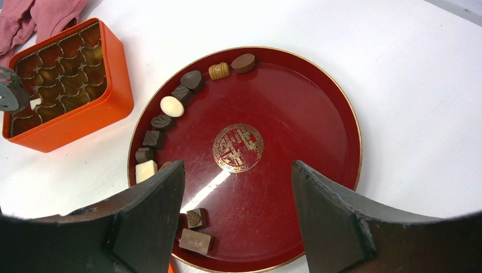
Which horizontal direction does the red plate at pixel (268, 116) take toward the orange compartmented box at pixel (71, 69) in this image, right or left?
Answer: left
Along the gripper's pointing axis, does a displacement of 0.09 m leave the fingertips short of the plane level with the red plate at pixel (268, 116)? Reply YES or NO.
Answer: YES
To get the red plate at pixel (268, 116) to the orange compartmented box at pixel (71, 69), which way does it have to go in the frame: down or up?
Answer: up
